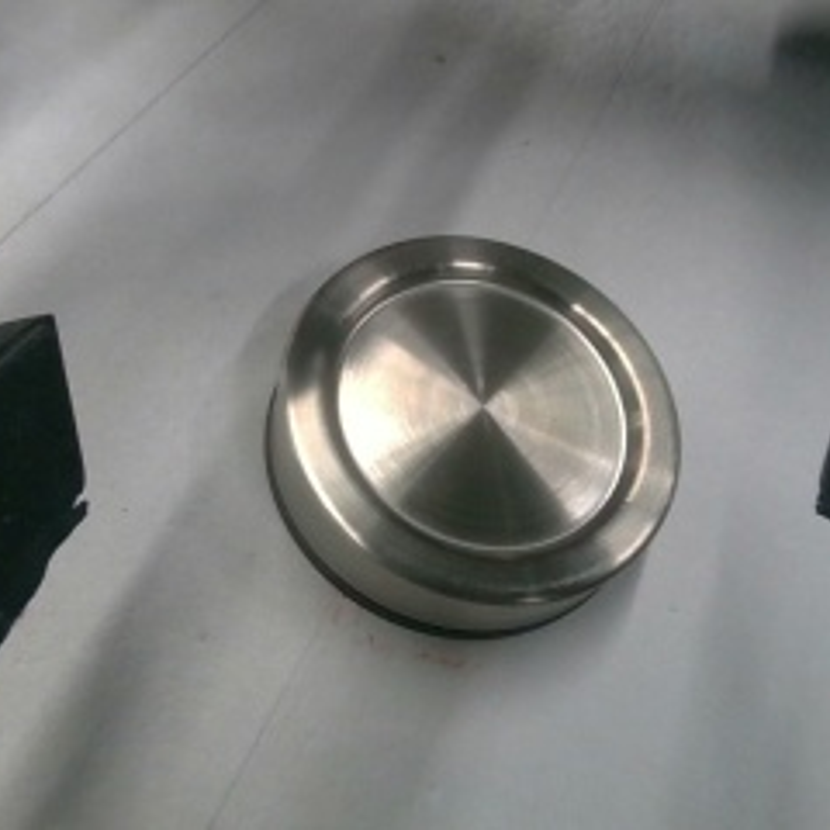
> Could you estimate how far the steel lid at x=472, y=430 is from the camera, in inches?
5.1in.
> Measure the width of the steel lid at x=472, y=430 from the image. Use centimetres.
7.0cm.
